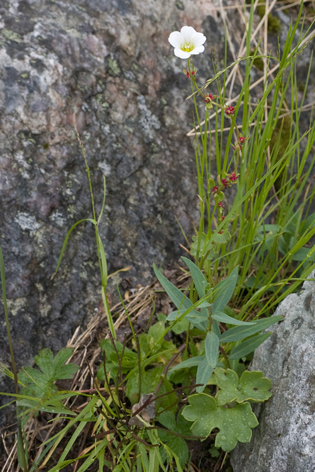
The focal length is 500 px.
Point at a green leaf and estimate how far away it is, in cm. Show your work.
Position in the image: (220, 420)
Edge pixels: (184, 408), (251, 432)
Size in the image = √((251 − 184)² + (432 − 408)²) = 71 px
Real size ≈ 4.7 cm
Distance = focal length × real size ÷ size in the image = 500 × 4.7 ÷ 71 = 33.1 cm
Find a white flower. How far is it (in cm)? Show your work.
Position in the image: (187, 42)
Edge pixels: (169, 41), (203, 42)
Size in the image = √((203 − 169)² + (42 − 41)²) = 34 px
Real size ≈ 2.2 cm
Distance = focal length × real size ÷ size in the image = 500 × 2.2 ÷ 34 = 32.4 cm
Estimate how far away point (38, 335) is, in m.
0.403
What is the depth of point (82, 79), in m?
0.450
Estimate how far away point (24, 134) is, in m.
0.419
